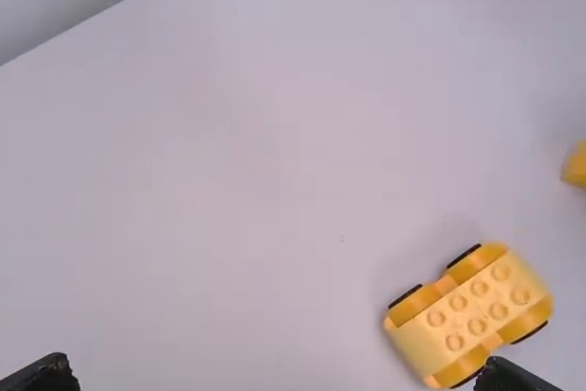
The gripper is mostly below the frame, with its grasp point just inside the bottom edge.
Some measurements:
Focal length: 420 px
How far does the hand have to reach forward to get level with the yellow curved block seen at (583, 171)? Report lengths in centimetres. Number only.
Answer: 19.9
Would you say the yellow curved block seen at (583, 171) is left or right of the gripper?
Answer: right
